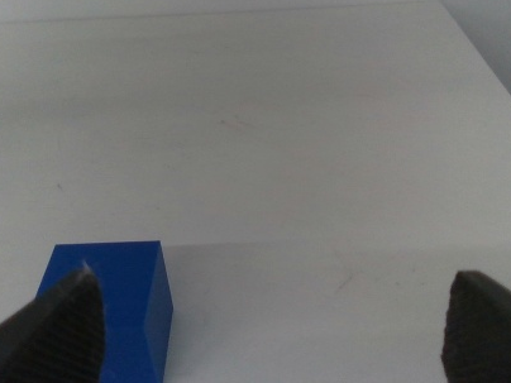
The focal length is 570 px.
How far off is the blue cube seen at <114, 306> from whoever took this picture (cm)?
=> 25.0 cm
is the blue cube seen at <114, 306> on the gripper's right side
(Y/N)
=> N
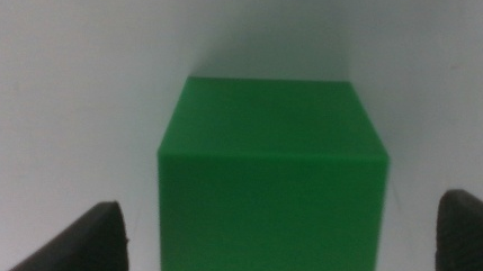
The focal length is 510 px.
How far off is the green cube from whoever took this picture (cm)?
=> 11.2 cm
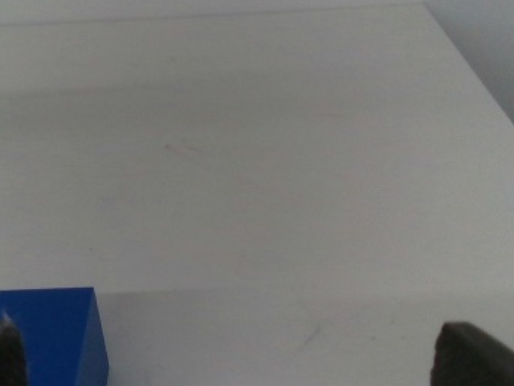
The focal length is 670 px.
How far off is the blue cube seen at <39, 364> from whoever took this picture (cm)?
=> 25.0 cm
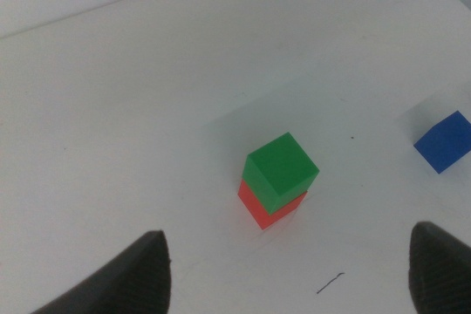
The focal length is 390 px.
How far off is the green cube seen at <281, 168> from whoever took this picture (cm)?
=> 35.5 cm
